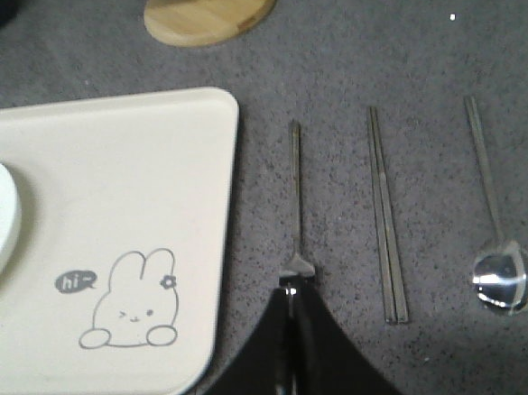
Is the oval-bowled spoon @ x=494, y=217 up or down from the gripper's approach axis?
down

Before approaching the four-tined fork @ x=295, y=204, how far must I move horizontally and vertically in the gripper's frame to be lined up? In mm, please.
right 3 / down 50

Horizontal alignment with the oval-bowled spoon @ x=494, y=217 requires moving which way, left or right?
right

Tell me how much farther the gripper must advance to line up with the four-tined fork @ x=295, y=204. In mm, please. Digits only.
212

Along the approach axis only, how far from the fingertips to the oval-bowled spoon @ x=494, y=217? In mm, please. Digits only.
183

